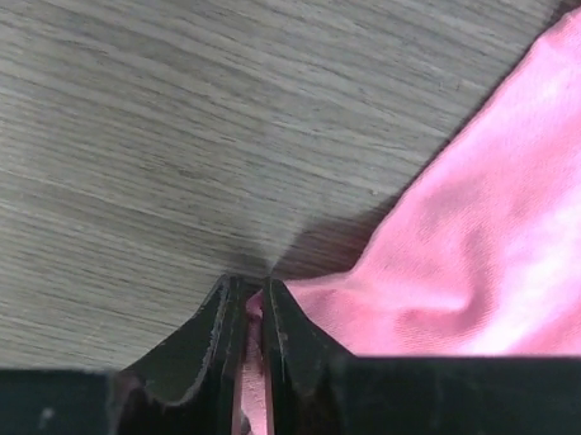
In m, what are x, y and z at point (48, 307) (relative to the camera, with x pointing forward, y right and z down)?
(0.141, -0.071, 0.026)

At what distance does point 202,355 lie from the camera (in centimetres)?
8.6

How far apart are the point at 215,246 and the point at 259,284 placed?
1.9 cm

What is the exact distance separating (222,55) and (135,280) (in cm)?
6.9

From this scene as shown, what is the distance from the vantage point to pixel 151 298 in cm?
14.6

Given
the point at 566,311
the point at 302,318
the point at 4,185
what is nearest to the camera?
the point at 302,318

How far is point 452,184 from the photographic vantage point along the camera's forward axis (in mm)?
150

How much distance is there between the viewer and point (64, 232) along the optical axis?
13.6 cm

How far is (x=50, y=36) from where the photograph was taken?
0.402 feet

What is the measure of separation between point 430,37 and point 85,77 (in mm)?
95

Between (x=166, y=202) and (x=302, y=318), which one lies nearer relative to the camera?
(x=302, y=318)

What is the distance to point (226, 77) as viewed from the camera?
5.28 inches

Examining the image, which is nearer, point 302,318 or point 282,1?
point 302,318

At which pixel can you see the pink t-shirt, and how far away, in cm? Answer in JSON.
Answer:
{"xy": [515, 217], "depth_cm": 14.6}

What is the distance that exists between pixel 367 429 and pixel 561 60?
0.147m

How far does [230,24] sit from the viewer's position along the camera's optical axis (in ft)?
0.429

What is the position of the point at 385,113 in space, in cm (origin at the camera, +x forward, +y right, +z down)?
(14.6, 2.7, -3.0)

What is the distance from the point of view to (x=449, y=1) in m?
0.141
